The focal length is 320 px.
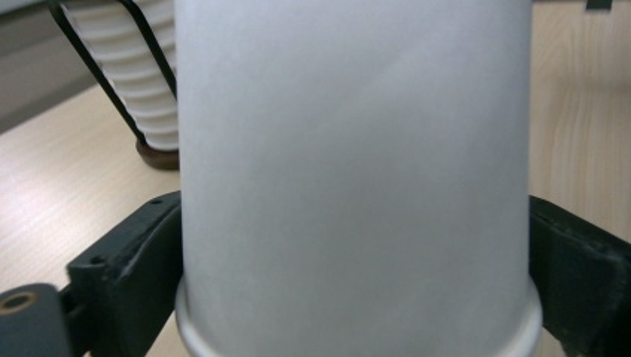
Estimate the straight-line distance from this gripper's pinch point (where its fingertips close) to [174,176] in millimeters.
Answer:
188

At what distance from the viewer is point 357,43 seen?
47mm

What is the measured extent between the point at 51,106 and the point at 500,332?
176.7 cm

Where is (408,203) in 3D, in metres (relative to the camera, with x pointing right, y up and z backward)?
(0.015, -0.004, -0.051)

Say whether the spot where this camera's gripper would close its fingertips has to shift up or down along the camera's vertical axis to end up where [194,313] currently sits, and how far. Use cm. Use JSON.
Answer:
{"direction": "down", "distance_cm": 2.1}

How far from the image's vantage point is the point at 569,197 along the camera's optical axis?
17.3cm

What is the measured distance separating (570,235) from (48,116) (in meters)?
0.536

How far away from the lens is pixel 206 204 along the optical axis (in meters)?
0.060

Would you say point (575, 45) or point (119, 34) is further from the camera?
point (575, 45)

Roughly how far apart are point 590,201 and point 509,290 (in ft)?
0.504

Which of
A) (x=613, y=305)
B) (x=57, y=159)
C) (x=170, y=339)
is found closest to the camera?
(x=613, y=305)

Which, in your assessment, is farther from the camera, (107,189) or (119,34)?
(107,189)

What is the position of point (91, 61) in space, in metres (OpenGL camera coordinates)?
(-0.159, 0.083, -0.227)

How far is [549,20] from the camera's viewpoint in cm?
32.6

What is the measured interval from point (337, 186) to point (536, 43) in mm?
344

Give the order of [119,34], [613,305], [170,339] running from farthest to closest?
1. [119,34]
2. [170,339]
3. [613,305]

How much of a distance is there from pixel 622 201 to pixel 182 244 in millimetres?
210

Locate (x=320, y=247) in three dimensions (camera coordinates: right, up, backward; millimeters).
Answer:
(1, -11, -52)

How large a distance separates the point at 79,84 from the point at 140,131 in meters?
1.498

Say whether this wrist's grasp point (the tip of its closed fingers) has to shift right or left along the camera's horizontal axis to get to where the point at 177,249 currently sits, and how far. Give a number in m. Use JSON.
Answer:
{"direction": "left", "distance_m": 0.042}

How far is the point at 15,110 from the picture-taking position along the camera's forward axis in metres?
1.276

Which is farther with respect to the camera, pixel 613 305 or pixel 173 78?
pixel 173 78

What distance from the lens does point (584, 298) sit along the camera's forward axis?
6.3cm

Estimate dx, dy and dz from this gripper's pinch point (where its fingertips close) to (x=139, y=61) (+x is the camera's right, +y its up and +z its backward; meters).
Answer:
(-0.125, 0.084, -0.097)

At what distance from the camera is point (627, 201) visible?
0.165m

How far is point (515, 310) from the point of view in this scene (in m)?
0.063

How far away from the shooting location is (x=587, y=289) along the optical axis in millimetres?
62
